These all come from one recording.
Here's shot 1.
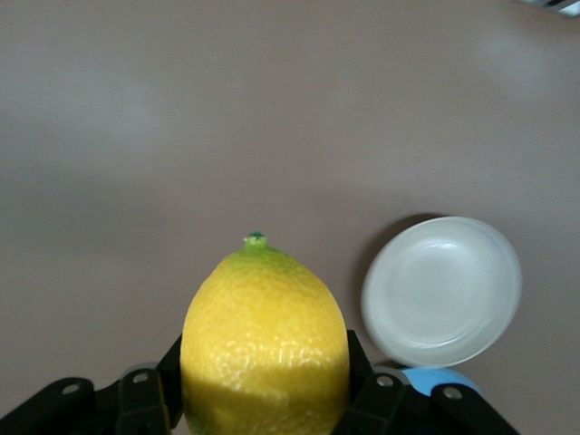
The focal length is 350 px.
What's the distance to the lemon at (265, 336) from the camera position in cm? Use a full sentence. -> Along the camera's viewing axis, the lemon at (265, 336) is 10.8 centimetres out.
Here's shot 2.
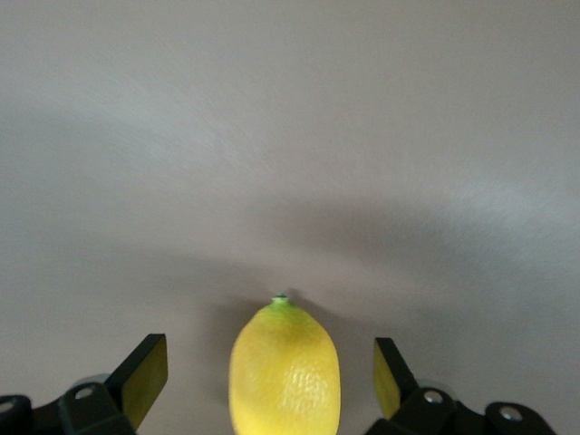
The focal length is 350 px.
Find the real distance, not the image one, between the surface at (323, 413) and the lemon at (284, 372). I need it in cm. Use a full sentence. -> The 3D distance between the surface at (323, 413) and the lemon at (284, 372) comes to 2.9 centimetres.
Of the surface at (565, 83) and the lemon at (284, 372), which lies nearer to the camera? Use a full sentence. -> Out of the surface at (565, 83) and the lemon at (284, 372), closest to the camera is the lemon at (284, 372).
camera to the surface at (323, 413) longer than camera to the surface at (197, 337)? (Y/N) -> N
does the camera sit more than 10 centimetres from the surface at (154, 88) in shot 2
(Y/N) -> Y
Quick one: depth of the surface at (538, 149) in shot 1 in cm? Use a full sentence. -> Judging by eye, the surface at (538, 149) in shot 1 is 43.5 centimetres from the camera.
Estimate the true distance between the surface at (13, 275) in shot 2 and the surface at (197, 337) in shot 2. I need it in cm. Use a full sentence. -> Going straight from the surface at (13, 275) in shot 2 to the surface at (197, 337) in shot 2 covers 12.6 centimetres.
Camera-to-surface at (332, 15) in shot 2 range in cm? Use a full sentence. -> The distance from the camera to the surface at (332, 15) in shot 2 is 20.5 centimetres.
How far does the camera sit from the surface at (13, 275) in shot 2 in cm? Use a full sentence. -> The surface at (13, 275) in shot 2 appears at a camera distance of 22.7 centimetres.
